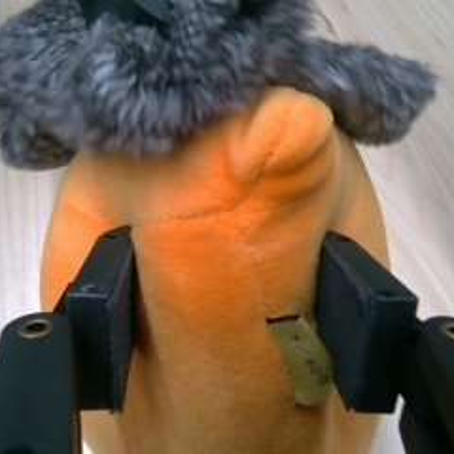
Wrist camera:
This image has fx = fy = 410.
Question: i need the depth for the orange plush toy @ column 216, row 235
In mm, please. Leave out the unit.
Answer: 94

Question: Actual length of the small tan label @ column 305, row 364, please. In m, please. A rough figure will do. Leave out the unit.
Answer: 0.02

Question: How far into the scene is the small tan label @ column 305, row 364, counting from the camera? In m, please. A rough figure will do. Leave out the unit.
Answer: 0.08

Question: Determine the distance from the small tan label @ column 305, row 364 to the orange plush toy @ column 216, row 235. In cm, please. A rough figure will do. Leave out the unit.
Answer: 3

